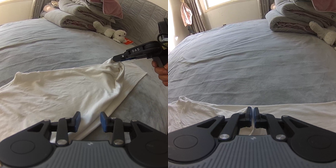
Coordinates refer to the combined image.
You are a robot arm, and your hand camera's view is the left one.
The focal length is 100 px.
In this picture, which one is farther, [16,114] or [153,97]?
[153,97]

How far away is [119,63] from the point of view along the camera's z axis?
0.872 ft

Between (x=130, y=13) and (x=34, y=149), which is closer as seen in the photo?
(x=34, y=149)

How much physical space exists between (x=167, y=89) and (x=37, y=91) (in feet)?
1.86

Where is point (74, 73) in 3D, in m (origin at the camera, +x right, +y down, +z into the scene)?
(-0.025, -0.026, 0.242)

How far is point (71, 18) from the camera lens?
0.68 meters

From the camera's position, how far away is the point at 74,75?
0.24m

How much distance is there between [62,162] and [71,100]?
0.14 metres

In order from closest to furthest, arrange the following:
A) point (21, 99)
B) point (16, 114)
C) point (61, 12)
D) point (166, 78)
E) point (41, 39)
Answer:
point (16, 114), point (21, 99), point (166, 78), point (41, 39), point (61, 12)

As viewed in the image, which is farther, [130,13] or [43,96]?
[130,13]

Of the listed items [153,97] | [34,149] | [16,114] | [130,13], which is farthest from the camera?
[130,13]

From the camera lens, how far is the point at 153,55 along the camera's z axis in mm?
177

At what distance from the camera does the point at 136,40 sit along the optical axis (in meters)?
0.83

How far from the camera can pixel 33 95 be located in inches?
6.53

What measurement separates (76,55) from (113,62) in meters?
0.14

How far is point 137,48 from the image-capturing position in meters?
0.18

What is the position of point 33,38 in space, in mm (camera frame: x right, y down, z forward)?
(-248, -225, 393)

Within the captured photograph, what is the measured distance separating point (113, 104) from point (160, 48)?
0.17 m

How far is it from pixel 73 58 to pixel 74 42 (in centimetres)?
17.8

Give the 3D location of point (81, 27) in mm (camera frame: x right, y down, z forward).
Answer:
(-32, -520, 780)

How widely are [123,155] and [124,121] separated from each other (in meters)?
0.15

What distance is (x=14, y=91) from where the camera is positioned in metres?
0.16

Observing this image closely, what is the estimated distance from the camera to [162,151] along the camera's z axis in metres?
0.03
